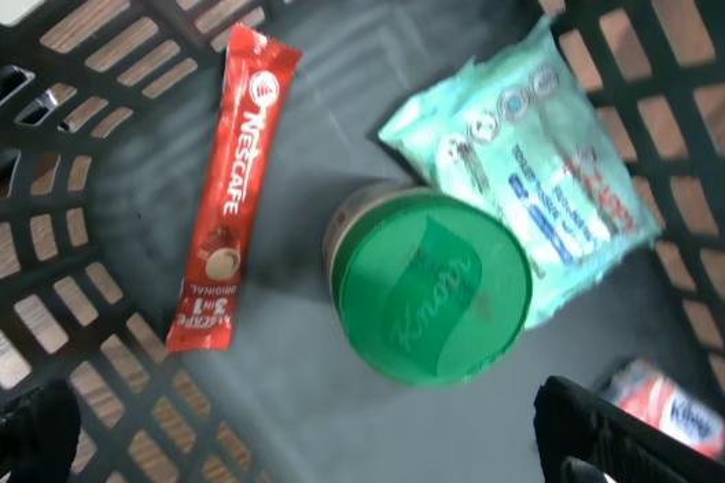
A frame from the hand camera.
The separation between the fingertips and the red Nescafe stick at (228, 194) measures 5 inches.
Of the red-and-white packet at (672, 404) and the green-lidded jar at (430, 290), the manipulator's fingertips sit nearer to the green-lidded jar.
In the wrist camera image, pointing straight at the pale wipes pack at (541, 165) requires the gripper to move up.
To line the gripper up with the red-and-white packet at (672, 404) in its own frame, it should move 7 inches right and 4 inches down.
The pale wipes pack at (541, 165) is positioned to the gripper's right.
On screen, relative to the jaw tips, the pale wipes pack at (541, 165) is higher.
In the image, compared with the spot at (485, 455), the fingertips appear higher.
